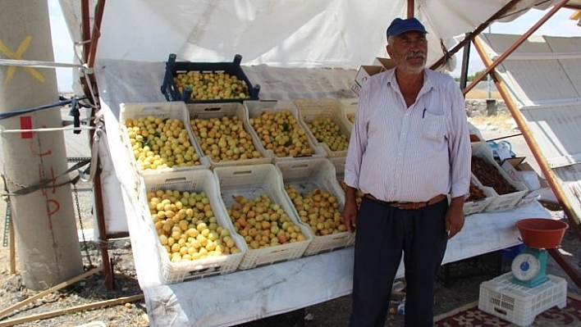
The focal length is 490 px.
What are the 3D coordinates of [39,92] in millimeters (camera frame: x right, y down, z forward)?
(-2036, -580, 3945)

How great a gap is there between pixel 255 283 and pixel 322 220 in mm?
674

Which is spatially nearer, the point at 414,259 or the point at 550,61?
the point at 414,259

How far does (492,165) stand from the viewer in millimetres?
4453

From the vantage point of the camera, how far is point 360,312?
2.86 meters

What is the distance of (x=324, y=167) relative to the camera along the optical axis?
362 centimetres

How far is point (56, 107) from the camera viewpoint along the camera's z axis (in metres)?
4.04

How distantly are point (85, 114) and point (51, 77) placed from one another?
398mm

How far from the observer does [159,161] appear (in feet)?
10.2

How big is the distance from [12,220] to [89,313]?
1.07 m

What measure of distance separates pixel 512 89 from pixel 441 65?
0.71m

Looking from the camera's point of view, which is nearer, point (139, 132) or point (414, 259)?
point (414, 259)

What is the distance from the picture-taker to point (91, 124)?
12.5 feet

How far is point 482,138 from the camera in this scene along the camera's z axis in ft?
15.6

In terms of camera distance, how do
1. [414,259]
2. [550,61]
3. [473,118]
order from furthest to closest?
1. [473,118]
2. [550,61]
3. [414,259]

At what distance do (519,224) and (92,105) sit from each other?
3.43 meters

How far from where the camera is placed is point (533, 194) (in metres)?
4.27

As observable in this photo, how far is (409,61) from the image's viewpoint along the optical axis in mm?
2537

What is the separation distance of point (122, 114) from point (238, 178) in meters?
0.91

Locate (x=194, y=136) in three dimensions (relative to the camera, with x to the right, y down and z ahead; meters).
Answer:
(-0.68, -0.19, 3.41)

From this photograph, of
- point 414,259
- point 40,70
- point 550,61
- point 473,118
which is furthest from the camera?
point 473,118

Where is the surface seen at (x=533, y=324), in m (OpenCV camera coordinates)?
(1.79, 1.19, 3.58)
